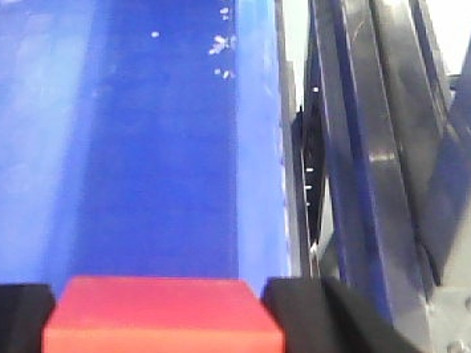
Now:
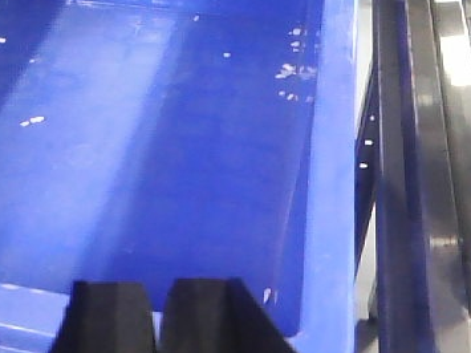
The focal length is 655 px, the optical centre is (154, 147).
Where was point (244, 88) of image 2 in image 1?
[178, 71]
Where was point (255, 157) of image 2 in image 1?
[198, 151]
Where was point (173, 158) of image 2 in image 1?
[113, 166]
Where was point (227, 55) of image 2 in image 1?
[156, 34]
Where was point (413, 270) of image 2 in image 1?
[368, 253]
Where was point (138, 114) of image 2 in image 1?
[71, 120]
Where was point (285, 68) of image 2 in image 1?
[217, 41]
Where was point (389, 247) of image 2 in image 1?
[343, 230]
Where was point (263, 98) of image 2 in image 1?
[198, 81]
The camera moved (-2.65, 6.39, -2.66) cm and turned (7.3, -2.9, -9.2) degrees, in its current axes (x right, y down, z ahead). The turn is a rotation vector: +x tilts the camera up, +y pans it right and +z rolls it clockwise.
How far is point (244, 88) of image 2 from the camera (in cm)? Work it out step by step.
In image 1: (178, 71)
Lens distortion: small
With the camera's turn undone = (178, 71) rotated by (-7.3, 2.9, 9.2) degrees = (216, 162)
Disparity in y = 162 − 88 = 74 px
Pixels from centre = 162 − 147 = 15 px
Depth = (focal length × move down − pixels from centre × move ahead) / disparity = (655 × 6.39 − 15 × (-2.66)) / 74 = (4185.45 − (-39.9)) / 74 = 4225.35 / 74 = 57.1 cm
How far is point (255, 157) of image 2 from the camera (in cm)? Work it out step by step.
In image 1: (198, 151)
Lens distortion: small
With the camera's turn undone = (198, 151) rotated by (-7.3, 2.9, 9.2) degrees = (224, 245)
Disparity in y = 245 − 157 = 88 px
Pixels from centre = 245 − 147 = 98 px
Depth = (focal length × move down − pixels from centre × move ahead) / disparity = (655 × 6.39 − 98 × (-2.66)) / 88 = (4185.45 − (-260.68)) / 88 = 4446.13 / 88 = 50.5 cm
